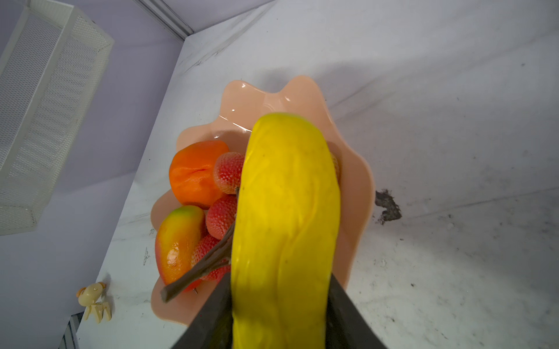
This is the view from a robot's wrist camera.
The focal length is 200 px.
Q: What's the straight distance from the yellow oblong fruit at pixel column 287, row 226 over to point column 190, row 101?
A: 41.7 cm
Q: i need the depth for the yellow oblong fruit at pixel column 287, row 226
A: 6.7 cm
Q: Need depth of point column 190, row 101 from the camera.
A: 41.1 cm
Q: Point column 78, row 124 or point column 400, row 107: which one is farther away from the camera?
A: point column 78, row 124
